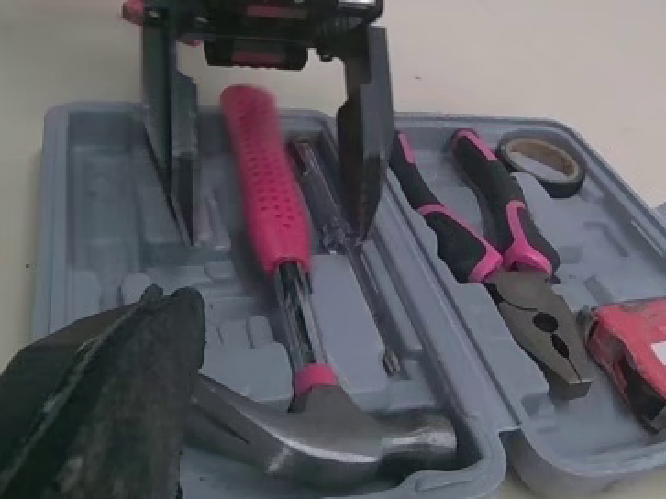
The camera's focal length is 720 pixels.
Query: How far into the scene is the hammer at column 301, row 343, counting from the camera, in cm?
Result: 21.5 cm
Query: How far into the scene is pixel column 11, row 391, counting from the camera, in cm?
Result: 6.8 cm
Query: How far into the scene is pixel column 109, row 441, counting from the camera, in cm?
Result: 6.9 cm
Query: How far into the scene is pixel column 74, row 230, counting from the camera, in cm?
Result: 24.7 cm
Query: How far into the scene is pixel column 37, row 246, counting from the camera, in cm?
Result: 24.4 cm
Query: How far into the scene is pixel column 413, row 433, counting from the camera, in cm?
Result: 18.9 cm
